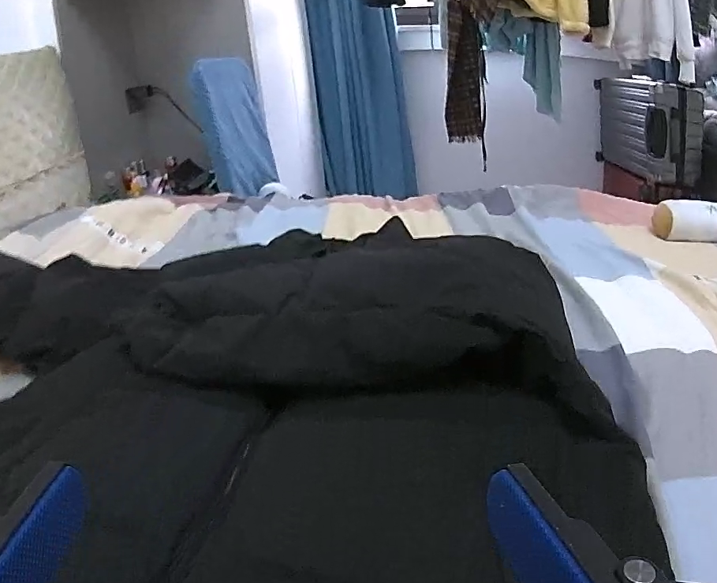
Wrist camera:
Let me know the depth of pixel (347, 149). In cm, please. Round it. Depth: 217 cm.
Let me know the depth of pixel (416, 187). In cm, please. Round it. Depth: 231 cm.
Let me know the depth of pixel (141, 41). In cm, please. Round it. Depth: 137 cm.
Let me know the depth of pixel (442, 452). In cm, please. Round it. Depth: 32 cm.
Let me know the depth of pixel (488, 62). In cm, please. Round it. Depth: 202 cm.
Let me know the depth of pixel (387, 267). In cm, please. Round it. Depth: 42 cm.
